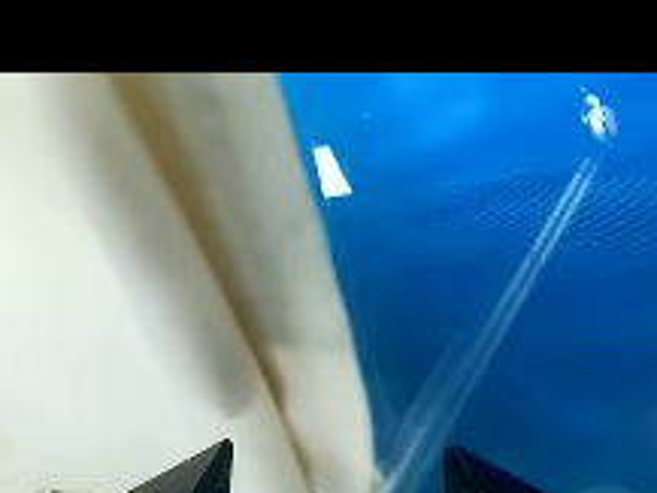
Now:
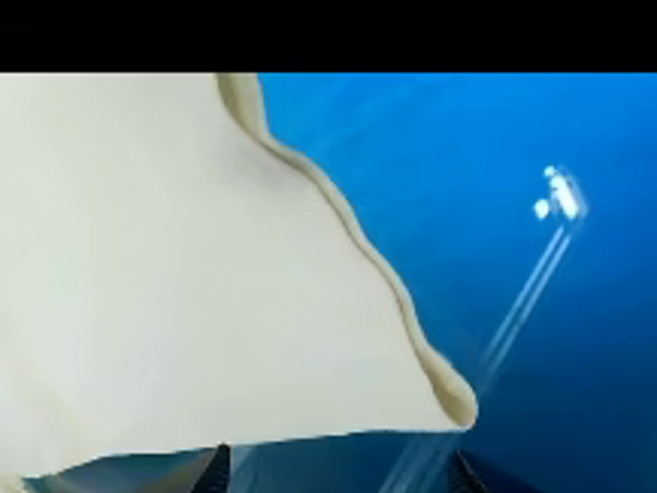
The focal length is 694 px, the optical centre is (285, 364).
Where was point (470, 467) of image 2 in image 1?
on the gripper
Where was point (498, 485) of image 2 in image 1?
on the gripper
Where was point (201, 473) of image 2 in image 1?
on the gripper
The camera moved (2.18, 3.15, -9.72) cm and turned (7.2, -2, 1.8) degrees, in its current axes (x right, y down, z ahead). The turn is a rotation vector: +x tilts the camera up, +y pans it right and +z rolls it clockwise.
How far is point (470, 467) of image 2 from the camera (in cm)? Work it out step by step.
In image 1: it moves with the camera, so can't triangulate
Depth by eye ≈ 14.9 cm
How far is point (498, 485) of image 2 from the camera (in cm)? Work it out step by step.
In image 1: it moves with the camera, so can't triangulate
Depth by eye ≈ 13.8 cm
